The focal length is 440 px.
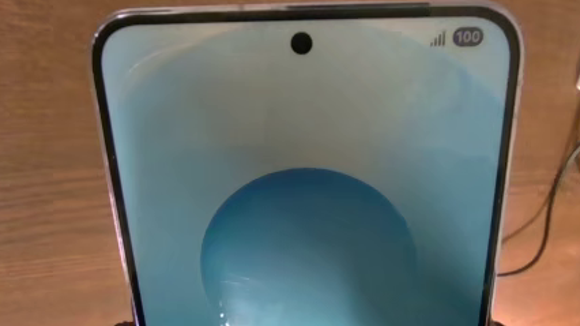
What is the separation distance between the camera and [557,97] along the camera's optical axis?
39.1 centimetres

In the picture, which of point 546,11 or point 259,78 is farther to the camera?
point 546,11

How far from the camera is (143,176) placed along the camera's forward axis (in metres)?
0.080

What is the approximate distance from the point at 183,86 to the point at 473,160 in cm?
5.1

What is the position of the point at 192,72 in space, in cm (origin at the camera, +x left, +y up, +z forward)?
(1.6, 1.5, 7.5)

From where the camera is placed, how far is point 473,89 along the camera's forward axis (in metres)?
0.073

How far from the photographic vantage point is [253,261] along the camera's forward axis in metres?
0.083

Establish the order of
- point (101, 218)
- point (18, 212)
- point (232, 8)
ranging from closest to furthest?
point (232, 8) → point (18, 212) → point (101, 218)

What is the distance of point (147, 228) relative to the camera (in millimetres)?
83

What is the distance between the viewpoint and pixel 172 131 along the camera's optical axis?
0.078 metres

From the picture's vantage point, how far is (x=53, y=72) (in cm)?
21.1

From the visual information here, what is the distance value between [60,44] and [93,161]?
0.058 m

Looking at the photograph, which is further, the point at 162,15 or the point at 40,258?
the point at 40,258

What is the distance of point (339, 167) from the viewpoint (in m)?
0.078

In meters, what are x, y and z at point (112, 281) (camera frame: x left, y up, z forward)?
(0.103, -0.069, 0.260)

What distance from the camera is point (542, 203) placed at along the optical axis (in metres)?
0.447

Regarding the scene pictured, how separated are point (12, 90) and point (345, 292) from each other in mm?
191

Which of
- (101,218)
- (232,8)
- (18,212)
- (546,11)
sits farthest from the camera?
(546,11)

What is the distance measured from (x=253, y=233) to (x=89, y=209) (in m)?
0.187

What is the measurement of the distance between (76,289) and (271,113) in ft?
0.739

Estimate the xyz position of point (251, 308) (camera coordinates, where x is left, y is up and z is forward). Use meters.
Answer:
(0.007, -0.028, 0.085)

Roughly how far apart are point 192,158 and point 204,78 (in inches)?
0.55

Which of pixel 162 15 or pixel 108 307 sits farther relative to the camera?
pixel 108 307
